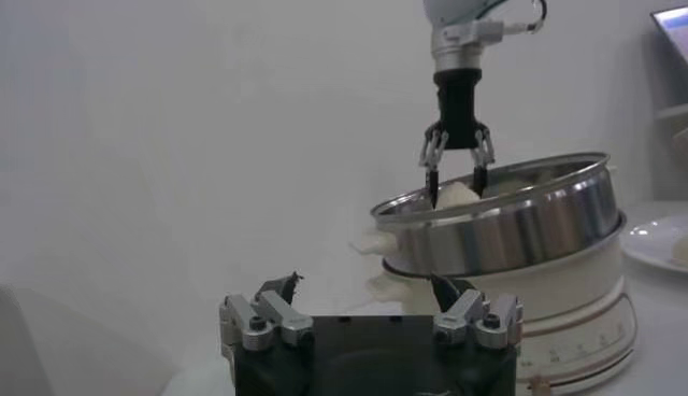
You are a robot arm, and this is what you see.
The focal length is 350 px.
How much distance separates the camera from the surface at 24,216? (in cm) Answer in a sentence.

The surface at 24,216 has a depth from the camera of 59.8 centimetres.

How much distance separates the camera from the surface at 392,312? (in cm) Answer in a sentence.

The surface at 392,312 has a depth from the camera of 69.0 centimetres.

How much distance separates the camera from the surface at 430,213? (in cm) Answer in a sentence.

The surface at 430,213 has a depth from the camera of 34.1 centimetres.

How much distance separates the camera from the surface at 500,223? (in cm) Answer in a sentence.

The surface at 500,223 has a depth from the camera of 31.4 centimetres.

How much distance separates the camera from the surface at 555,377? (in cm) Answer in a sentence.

The surface at 555,377 has a depth from the camera of 31.5 centimetres.

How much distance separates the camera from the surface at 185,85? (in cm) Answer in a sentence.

The surface at 185,85 has a depth from the camera of 65.5 centimetres.

